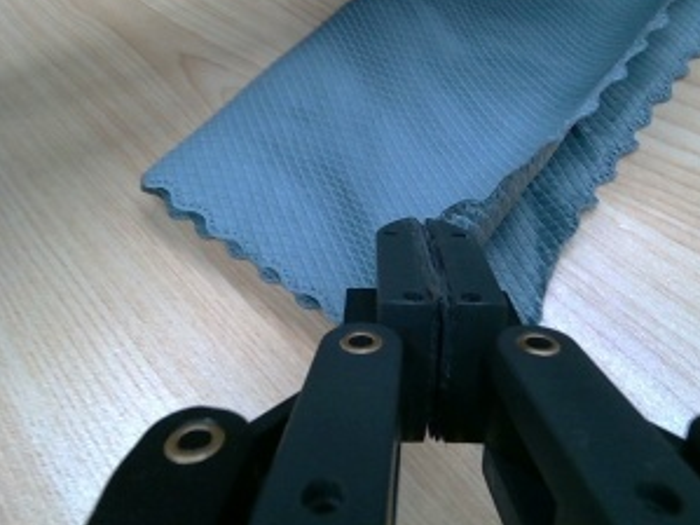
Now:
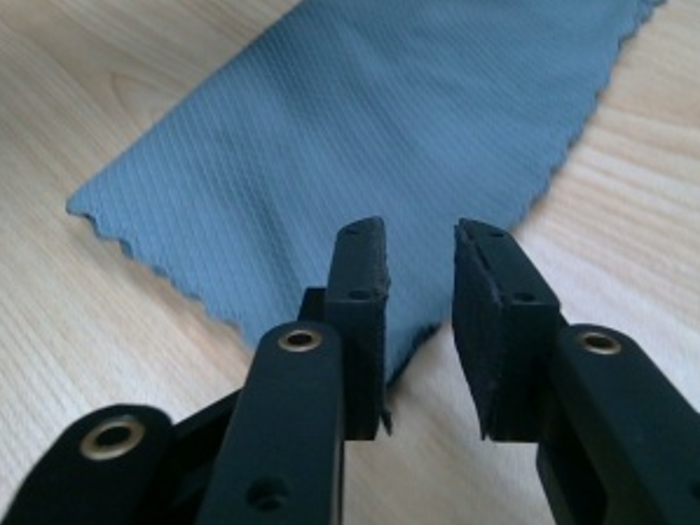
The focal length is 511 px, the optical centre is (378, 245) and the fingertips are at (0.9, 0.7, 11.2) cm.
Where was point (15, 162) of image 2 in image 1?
[86, 141]
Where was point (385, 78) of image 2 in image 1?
[464, 57]
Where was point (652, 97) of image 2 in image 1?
out of view
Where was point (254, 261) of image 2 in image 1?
[332, 241]
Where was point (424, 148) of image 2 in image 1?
[510, 128]
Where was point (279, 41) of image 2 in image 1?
[356, 19]
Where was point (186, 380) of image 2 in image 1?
[266, 366]
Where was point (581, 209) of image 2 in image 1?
[689, 197]
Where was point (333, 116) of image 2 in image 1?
[412, 95]
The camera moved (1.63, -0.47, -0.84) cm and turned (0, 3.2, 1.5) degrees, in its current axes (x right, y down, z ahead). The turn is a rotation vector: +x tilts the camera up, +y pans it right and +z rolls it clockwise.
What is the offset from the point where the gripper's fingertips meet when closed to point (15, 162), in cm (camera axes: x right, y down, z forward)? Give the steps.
In image 1: (86, 141)
Lens distortion: small
Without the rotation = (86, 141) rotated by (0, -3.2, -1.5) degrees = (44, 146)
Parallax in x = 44 - 15 = 29 px
Pixels from centre = 44 - 378 = -334 px
Depth = (focal length * move right - pixels from centre * move ahead) / parallax = (511 * 1.63 - (-334) * (-0.84)) / 29 = (832.93 - 280.56) / 29 = 552.37 / 29 = 19.0 cm
Right of the camera ≈ -13.7 cm
Down from the camera ≈ -3.1 cm
From the fingertips = (right, down, depth) - fingertips = (-13.7, -3.1, 19.0) - (0.9, 0.7, 11.2) = (-14.6, -3.8, 7.8) cm
Between the fingers? no
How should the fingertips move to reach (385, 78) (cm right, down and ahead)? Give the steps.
In image 1: (464, 57)
Lens distortion: small
Without the rotation = (464, 57) rotated by (0, -3.2, -1.5) degrees = (430, 57)
Parallax in x = 430 - 385 = 45 px
Pixels from centre = 430 - 378 = 52 px
Depth = (focal length * move right - pixels from centre * move ahead) / parallax = (511 * 1.63 - 52 * (-0.84)) / 45 = (832.93 - (-43.68)) / 45 = 876.61 / 45 = 19.5 cm
Right of the camera = (x - centre x) * depth / focal length = (385 - 378) * 19.5 / 511 = 0.3 cm
Down from the camera = (y - centre y) * depth / focal length = (78 - 245) * 19.5 / 511 = -6.4 cm
From the fingertips = (right, down, depth) - fingertips = (0.3, -6.4, 19.5) - (0.9, 0.7, 11.2) = (-0.6, -7.1, 8.3) cm
Between the fingers? no
